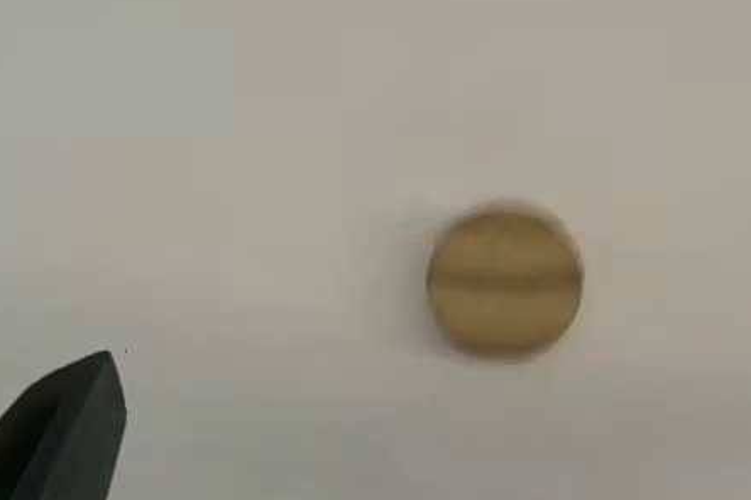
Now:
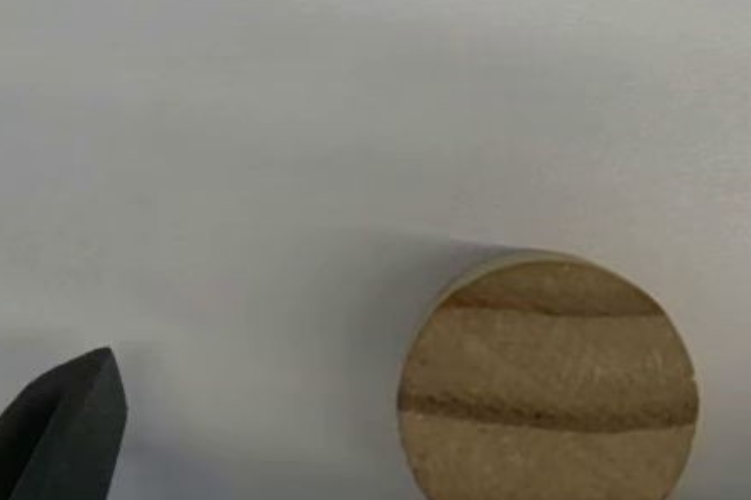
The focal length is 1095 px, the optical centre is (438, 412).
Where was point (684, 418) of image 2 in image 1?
[582, 276]
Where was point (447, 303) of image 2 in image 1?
[459, 219]
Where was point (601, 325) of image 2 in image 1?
[537, 229]
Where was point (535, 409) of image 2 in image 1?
[505, 273]
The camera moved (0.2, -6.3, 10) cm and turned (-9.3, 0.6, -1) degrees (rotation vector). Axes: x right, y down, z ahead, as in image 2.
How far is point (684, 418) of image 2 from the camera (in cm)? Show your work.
In image 1: (582, 276)
Lens distortion: small
Without the rotation = (582, 276) rotated by (9.3, -0.6, 1) degrees = (579, 93)
Disparity in y = 93 - 418 = -325 px
Pixels from centre = 93 - 412 = -319 px
Depth = (focal length * move down - pixels from centre * move ahead) / disparity = (1095 * (-6.3) - (-319) * 10) / (-325) = (-6898.5 - (-3190)) / (-325) = -3708.5 / (-325) = 11.4 cm
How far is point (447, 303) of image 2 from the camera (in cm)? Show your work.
In image 1: (459, 219)
Lens distortion: small
Without the rotation = (459, 219) rotated by (9.3, -0.6, 1) degrees = (453, 29)
Disparity in y = 29 - 303 = -274 px
Pixels from centre = 29 - 412 = -383 px
Depth = (focal length * move down - pixels from centre * move ahead) / disparity = (1095 * (-6.3) - (-383) * 10) / (-274) = (-6898.5 - (-3830)) / (-274) = -3068.5 / (-274) = 11.2 cm
